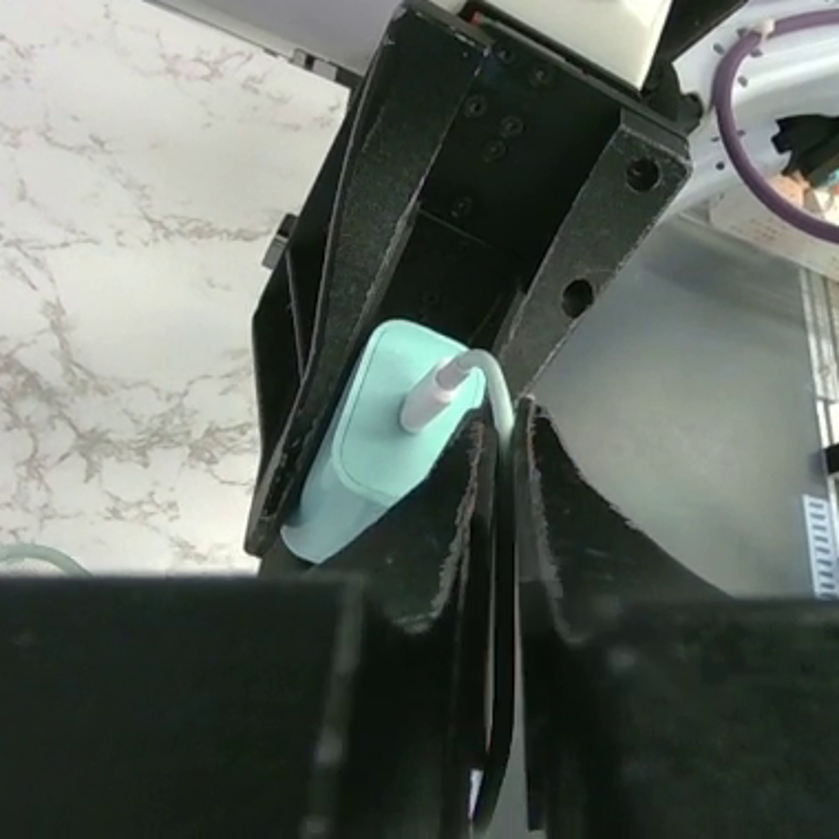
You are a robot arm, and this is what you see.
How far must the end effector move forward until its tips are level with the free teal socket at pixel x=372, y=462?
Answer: 10 millimeters
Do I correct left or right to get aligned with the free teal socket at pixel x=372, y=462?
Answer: left
